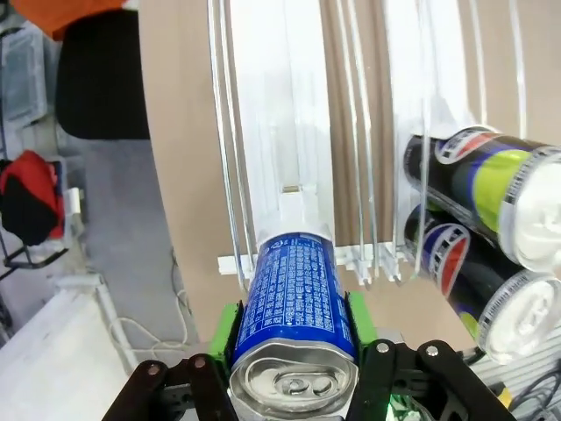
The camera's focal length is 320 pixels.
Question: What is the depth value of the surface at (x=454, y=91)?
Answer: Roughly 21.4 cm from the viewpoint.

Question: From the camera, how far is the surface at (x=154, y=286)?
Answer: Approximately 131.5 cm.

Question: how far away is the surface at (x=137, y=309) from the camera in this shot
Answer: Maybe 135.8 cm.

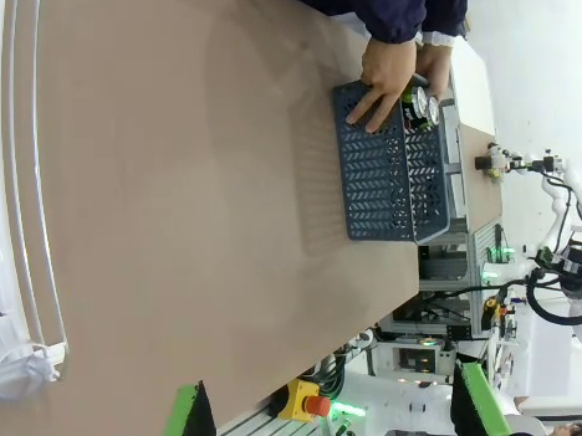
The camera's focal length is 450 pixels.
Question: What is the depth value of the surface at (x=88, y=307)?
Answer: Roughly 37.7 cm from the viewpoint.

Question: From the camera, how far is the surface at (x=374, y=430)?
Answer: Approximately 89.0 cm.

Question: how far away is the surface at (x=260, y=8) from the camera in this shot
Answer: Maybe 61.7 cm.

